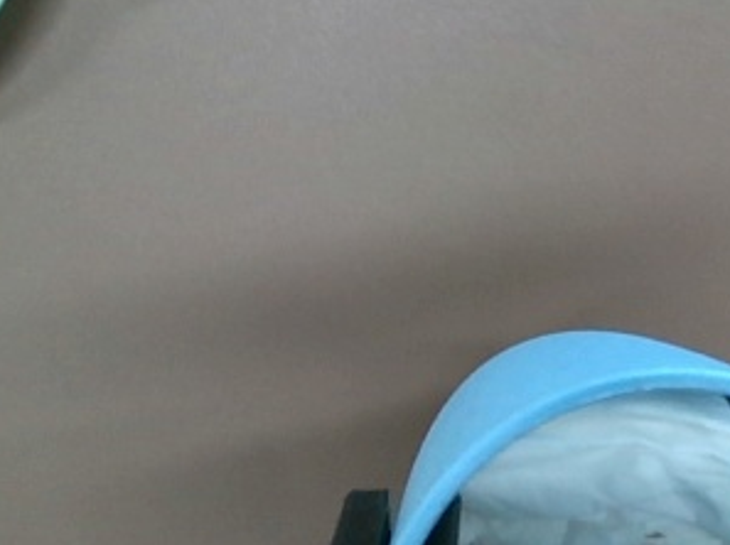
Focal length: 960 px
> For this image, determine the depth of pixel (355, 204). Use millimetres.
About 313 mm.
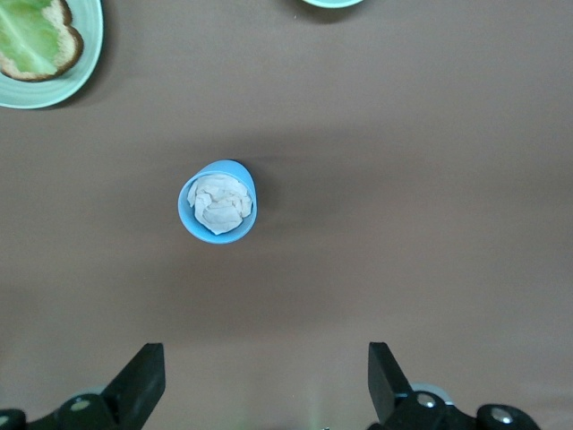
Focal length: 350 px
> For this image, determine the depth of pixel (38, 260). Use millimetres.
About 472 mm.
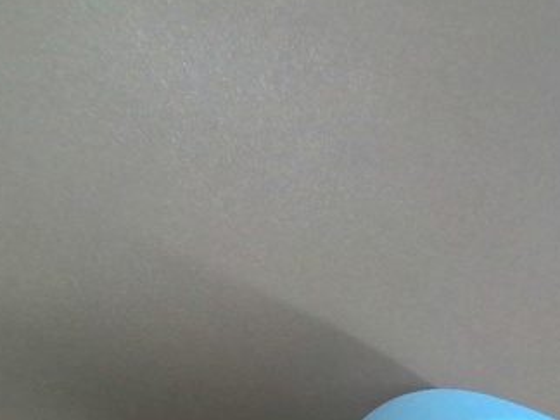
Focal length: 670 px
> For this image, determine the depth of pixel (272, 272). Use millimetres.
About 214 mm.
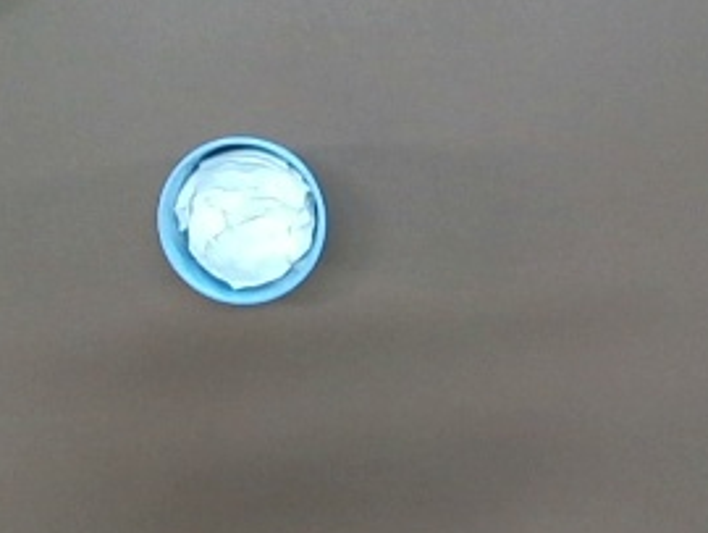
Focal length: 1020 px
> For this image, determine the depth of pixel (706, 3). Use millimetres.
About 567 mm.
